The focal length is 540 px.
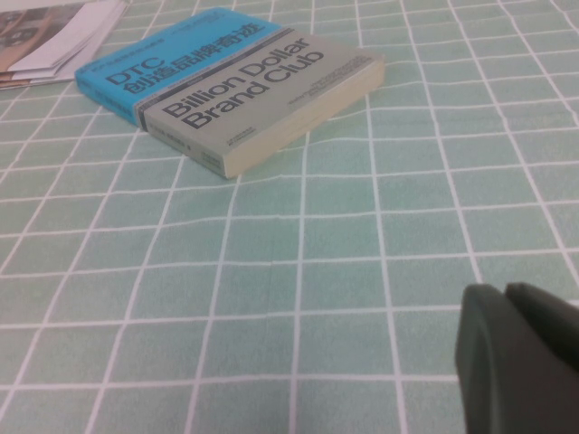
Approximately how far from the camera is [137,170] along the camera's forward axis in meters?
0.411

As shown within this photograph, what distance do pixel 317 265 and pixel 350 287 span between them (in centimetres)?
2.6

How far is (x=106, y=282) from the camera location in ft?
1.061

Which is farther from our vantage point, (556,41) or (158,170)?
(556,41)

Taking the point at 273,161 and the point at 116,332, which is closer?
the point at 116,332

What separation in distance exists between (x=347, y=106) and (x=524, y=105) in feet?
0.427

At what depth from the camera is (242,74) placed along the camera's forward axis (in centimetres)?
46.4

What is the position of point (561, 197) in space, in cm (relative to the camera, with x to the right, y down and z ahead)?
(16.6, -1.5, 32.7)

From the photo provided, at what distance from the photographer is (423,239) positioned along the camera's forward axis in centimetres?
31.7

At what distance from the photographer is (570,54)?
1.502 ft

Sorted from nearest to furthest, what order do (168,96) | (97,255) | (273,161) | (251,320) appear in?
(251,320), (97,255), (273,161), (168,96)

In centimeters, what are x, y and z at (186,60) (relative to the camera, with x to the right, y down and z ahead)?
(-8.7, -15.0, 50.4)

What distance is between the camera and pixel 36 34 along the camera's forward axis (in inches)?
24.04

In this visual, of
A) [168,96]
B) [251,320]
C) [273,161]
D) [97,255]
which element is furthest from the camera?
[168,96]

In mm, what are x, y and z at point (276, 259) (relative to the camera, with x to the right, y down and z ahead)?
(-3, 22, 318)

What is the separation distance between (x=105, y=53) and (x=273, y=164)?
0.948 ft

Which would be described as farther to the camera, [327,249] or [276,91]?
[276,91]

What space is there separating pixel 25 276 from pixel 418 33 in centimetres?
40.0

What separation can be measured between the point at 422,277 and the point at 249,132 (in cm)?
16.4

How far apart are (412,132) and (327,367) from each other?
0.210 metres

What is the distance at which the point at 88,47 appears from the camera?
58.2cm

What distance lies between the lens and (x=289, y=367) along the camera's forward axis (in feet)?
0.854

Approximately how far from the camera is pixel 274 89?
43.3 cm
